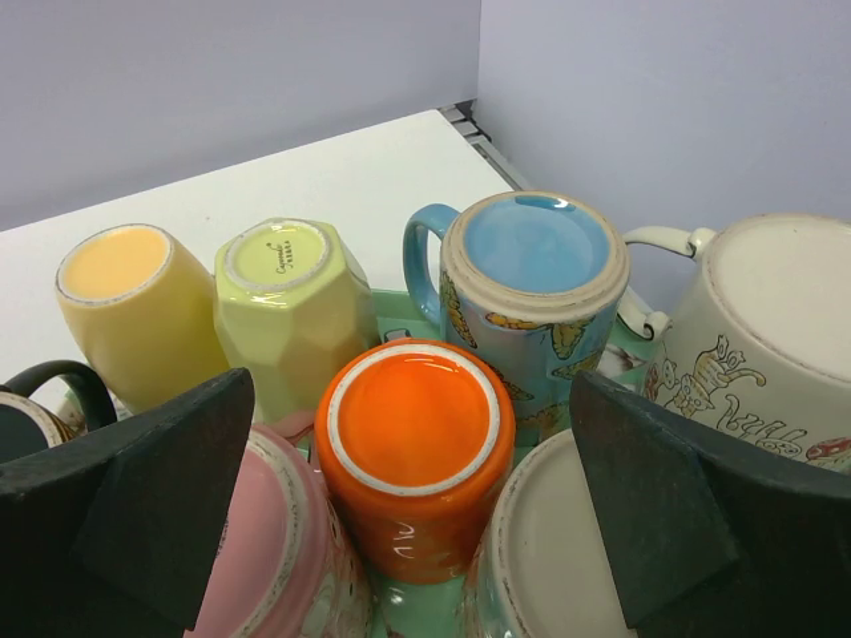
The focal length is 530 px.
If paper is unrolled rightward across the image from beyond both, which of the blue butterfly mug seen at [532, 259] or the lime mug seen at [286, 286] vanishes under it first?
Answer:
The lime mug.
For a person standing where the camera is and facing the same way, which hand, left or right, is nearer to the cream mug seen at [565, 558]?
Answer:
Right.
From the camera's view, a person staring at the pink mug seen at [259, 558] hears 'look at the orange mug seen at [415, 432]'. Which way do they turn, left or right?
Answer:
Right.
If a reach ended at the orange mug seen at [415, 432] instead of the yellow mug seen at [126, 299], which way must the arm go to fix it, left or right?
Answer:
Left.
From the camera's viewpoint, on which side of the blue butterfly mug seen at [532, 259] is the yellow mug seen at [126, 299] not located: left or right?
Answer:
Right.
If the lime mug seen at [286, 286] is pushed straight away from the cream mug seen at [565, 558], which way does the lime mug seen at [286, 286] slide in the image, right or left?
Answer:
Left.
